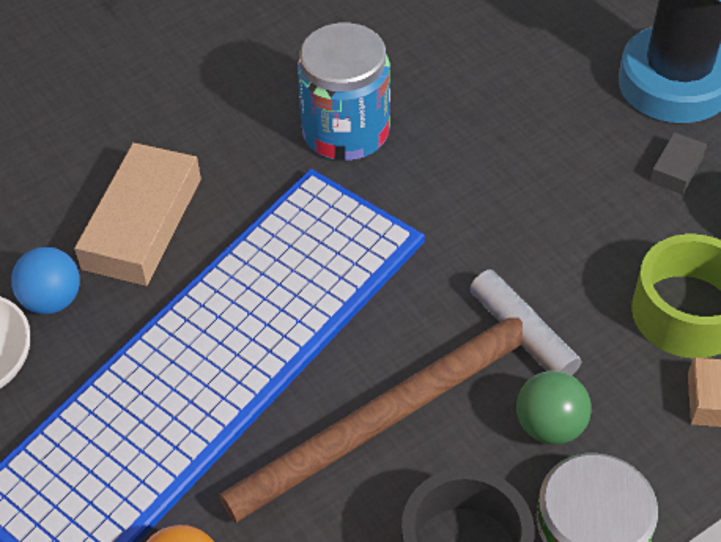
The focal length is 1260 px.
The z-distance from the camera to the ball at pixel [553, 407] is 96.2 centimetres.
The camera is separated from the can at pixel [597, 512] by 92.9 centimetres.
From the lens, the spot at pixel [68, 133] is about 121.5 centimetres away.
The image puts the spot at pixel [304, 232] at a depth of 111.7 centimetres.
